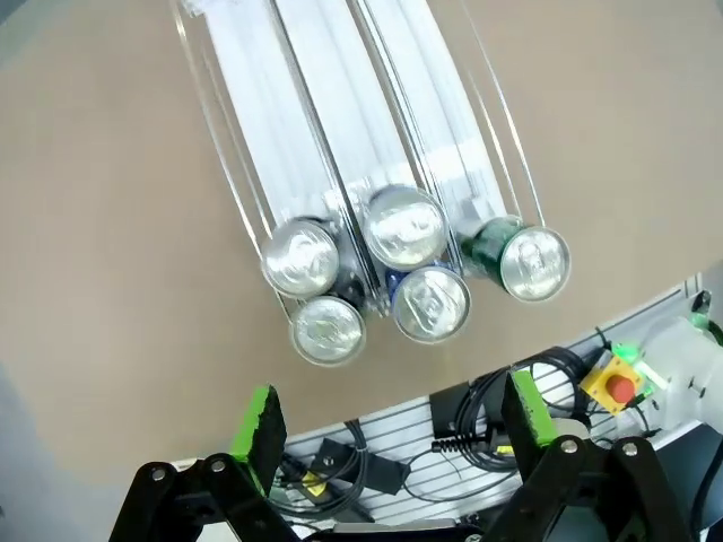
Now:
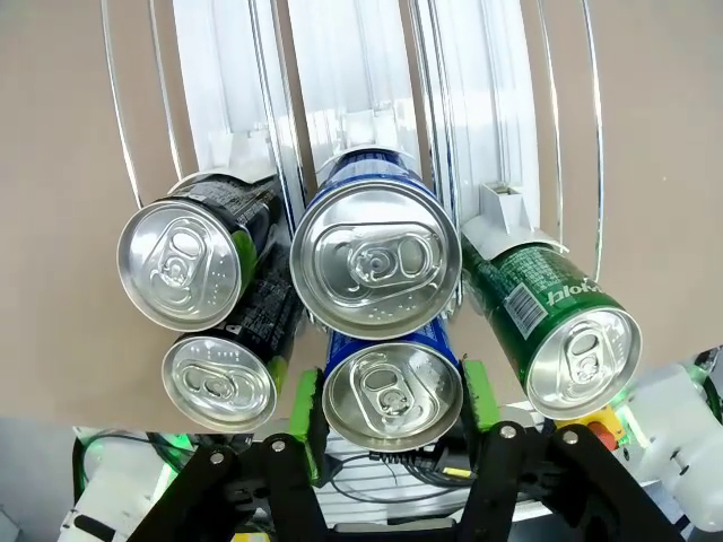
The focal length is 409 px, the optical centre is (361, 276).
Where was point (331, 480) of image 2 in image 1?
[404, 486]
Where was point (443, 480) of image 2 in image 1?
[501, 465]
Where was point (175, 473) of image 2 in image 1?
hidden
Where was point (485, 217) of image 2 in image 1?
[467, 218]
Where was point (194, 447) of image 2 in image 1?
[282, 476]
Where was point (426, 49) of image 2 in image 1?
[409, 127]
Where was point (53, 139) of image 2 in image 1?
[157, 222]
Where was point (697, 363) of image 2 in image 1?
[694, 309]
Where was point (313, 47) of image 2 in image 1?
[338, 136]
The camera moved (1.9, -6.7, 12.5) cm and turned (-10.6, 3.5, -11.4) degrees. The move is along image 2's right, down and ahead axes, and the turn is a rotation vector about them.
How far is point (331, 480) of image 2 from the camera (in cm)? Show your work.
Match in image 1: (404, 486)
Lens distortion: too large to triangulate
Depth by eye ≈ 55.6 cm
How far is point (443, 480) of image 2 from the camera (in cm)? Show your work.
Match in image 1: (501, 465)
Lens distortion: too large to triangulate
Depth by eye ≈ 53.7 cm
